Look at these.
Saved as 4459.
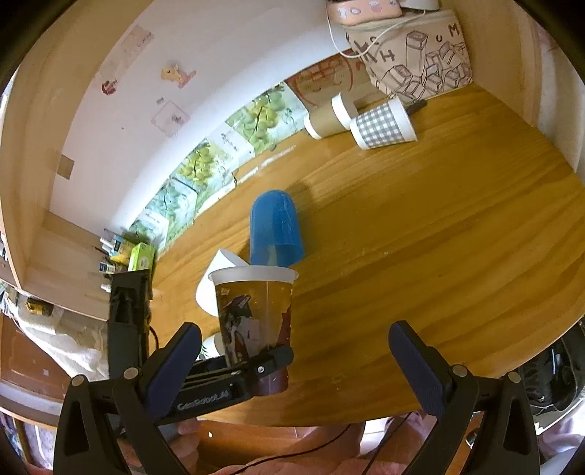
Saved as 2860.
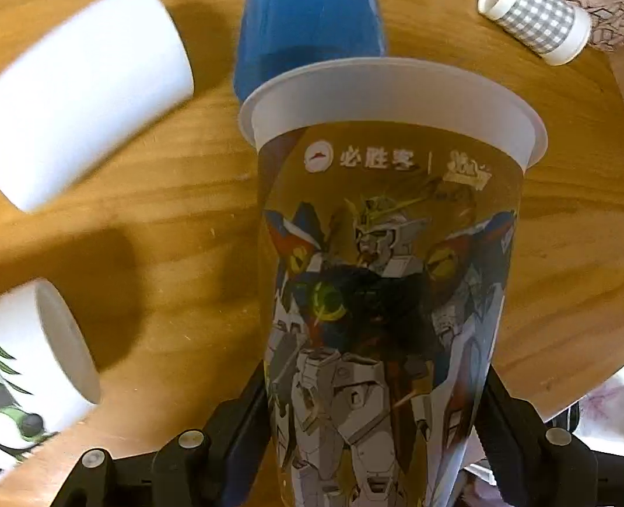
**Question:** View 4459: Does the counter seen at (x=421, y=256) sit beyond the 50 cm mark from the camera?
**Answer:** Nope

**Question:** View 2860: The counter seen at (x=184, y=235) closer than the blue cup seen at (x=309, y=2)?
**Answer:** Nope

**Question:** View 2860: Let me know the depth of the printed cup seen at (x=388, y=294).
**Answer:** Around 6.2 cm

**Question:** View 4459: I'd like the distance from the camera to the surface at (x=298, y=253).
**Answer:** Around 28.6 cm

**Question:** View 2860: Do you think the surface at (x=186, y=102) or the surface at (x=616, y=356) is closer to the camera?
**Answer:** The surface at (x=186, y=102)

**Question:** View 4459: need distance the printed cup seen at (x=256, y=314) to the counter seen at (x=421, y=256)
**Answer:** Around 18.0 cm

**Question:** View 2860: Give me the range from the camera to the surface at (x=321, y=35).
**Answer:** Around 11.9 cm

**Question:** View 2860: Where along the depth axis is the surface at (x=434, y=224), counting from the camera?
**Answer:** Around 6.1 cm

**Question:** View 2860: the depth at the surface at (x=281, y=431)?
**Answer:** Around 7.7 cm

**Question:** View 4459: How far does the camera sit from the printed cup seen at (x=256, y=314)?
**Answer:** Around 17.9 cm

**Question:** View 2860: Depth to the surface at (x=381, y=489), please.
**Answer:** Around 6.5 cm

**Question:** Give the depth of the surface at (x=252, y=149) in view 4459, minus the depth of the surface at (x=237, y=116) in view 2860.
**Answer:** 31.8 cm

